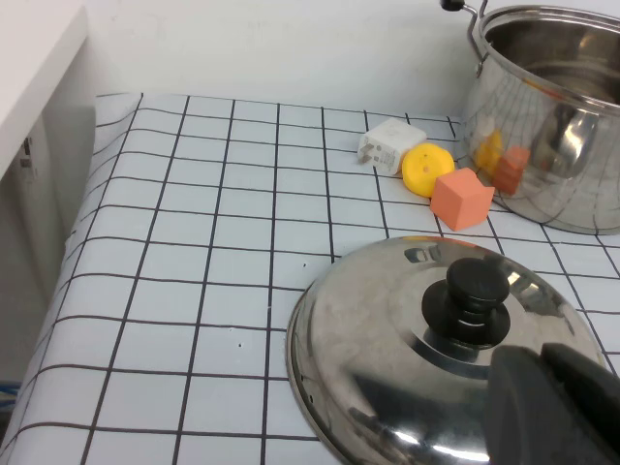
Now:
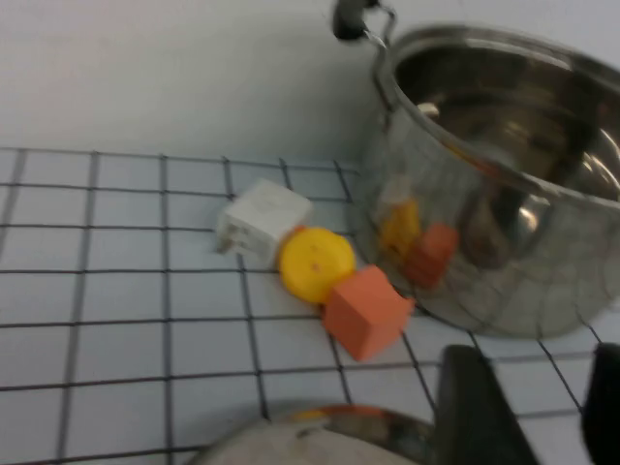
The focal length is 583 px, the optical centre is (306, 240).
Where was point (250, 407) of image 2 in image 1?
[380, 242]
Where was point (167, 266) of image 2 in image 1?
[326, 169]
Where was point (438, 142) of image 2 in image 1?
[519, 80]
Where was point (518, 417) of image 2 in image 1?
[569, 275]
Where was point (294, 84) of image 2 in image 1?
[421, 54]
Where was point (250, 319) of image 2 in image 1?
[380, 201]
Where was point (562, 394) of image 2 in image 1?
[608, 267]
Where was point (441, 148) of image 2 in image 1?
[520, 84]
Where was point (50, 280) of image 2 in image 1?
[257, 169]
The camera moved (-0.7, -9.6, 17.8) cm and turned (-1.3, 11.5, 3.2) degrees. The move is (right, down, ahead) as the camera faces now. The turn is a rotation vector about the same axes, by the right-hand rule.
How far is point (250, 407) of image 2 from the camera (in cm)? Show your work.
Match in image 1: (380, 242)
Lens distortion: small
Corrected for the turn = (380, 242) rotated by (1.3, -11.5, -3.2) degrees = (262, 228)
Parallax in y = 228 − 407 = -179 px
Pixels from centre = 228 − 240 = -12 px
Depth = (focal length × move down − pixels from centre × move ahead) ÷ parallax = (583 × (-9.6) − (-12) × 17.8) ÷ (-179) = (-5596.8 − (-213.6)) ÷ (-179) = -5383.2 ÷ (-179) = 30.1 cm
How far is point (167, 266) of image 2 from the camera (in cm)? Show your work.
Match in image 1: (326, 169)
Lens distortion: small
Corrected for the turn = (326, 169) rotated by (1.3, -11.5, -3.2) degrees = (204, 157)
Parallax in y = 157 − 266 = -109 px
Pixels from centre = 157 − 240 = -83 px
Depth = (focal length × move down − pixels from centre × move ahead) ÷ parallax = (583 × (-9.6) − (-83) × 17.8) ÷ (-109) = (-5596.8 − (-1477.4)) ÷ (-109) = -4119.4 ÷ (-109) = 37.8 cm
